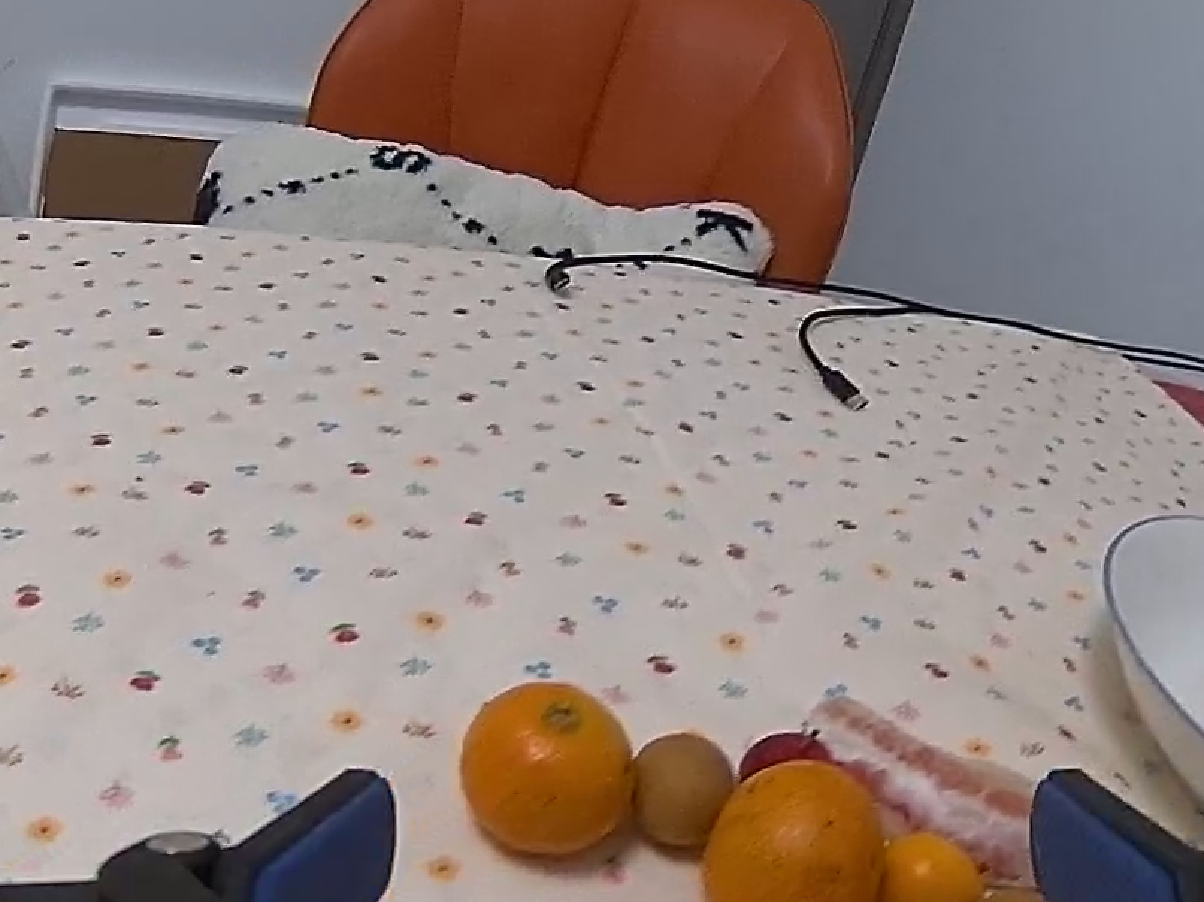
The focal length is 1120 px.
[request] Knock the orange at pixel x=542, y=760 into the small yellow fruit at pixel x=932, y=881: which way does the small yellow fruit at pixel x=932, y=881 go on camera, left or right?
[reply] right
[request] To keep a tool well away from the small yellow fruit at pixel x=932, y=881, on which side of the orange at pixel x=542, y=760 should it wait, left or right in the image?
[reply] left
